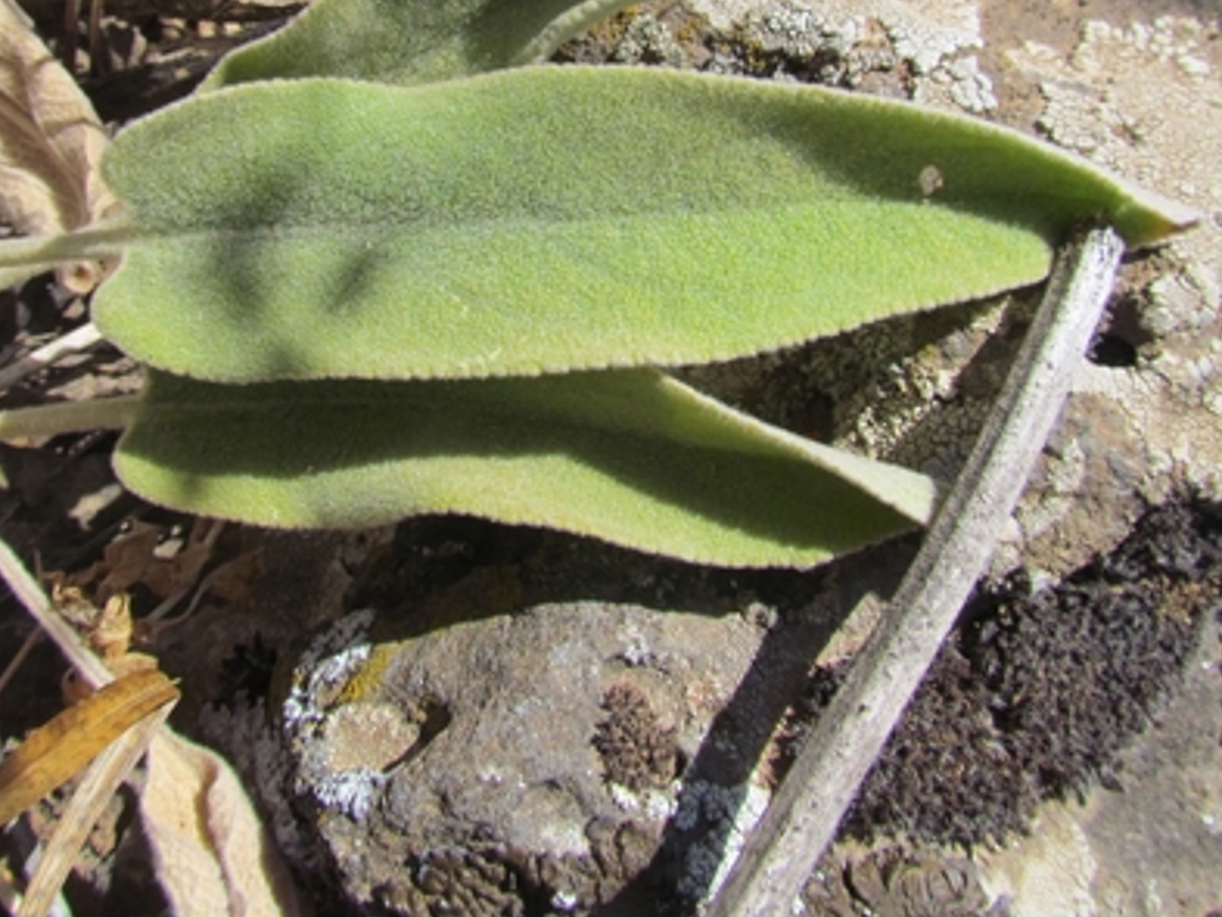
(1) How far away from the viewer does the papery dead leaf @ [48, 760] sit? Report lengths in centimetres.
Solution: Approximately 14.1 cm.
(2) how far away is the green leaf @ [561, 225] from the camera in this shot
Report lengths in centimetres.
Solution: Approximately 14.4 cm.
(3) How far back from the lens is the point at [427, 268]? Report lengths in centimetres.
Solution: Approximately 14.6 cm.
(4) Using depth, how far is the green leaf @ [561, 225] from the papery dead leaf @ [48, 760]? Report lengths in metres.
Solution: Approximately 0.049 m.
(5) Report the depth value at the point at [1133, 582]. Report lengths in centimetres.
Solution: Approximately 14.5 cm.
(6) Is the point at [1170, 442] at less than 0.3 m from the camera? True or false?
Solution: True.
